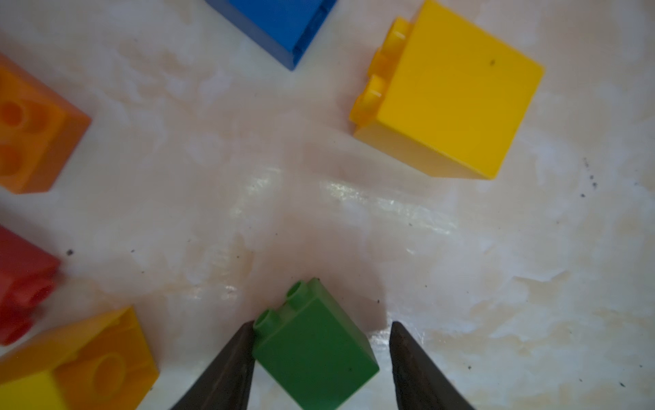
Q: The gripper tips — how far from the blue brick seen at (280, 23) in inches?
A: 4.2
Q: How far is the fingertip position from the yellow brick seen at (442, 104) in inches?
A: 3.5
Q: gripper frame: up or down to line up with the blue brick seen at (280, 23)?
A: up
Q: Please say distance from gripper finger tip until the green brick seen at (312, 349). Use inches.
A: 0.5
